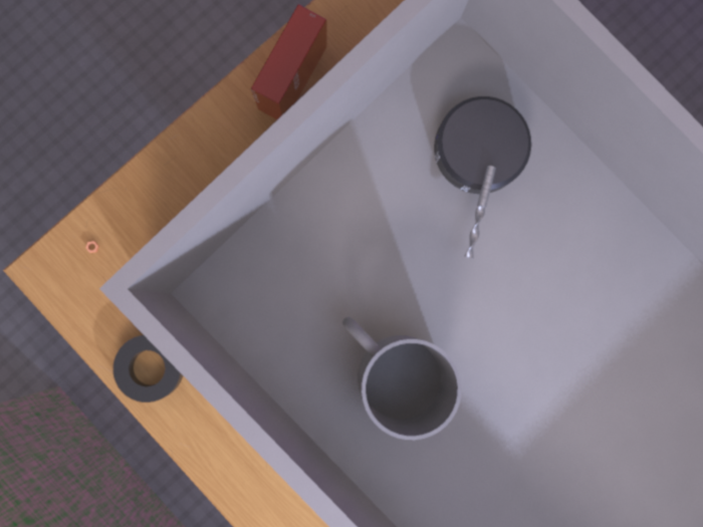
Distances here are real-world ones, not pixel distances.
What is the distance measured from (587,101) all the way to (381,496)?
1.288 ft

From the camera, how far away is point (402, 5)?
24.83 inches

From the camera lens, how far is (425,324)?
0.79 meters

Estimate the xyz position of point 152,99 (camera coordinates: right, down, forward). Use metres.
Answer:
(-0.384, -0.315, 1.654)

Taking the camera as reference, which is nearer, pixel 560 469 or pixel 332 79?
pixel 332 79

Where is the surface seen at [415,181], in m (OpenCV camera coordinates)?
(0.059, -0.076, 0.792)

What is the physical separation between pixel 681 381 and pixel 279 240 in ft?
1.29

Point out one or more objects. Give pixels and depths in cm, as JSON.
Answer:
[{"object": "can", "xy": [482, 144], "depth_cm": 76.0}, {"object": "mug", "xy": [406, 383], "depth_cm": 77.8}]

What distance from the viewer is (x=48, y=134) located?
1.65 meters

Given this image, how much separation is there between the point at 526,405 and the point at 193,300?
320 millimetres

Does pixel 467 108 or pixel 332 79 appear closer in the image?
pixel 332 79

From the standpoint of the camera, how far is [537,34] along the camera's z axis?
0.70 metres

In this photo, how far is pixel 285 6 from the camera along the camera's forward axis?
65.73 inches

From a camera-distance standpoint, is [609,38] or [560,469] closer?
[609,38]

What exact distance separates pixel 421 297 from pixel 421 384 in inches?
3.13

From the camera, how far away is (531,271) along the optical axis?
31.12 inches

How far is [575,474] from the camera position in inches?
30.75

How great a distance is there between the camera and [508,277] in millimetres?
790
